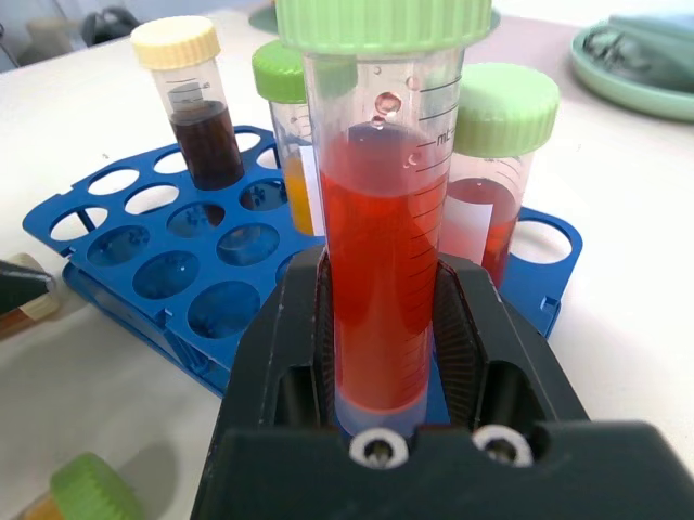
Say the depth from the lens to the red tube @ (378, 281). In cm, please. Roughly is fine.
9

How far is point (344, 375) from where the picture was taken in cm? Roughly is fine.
11

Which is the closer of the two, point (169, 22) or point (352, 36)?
point (352, 36)

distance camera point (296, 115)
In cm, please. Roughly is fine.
15

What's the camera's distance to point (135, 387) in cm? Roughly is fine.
19

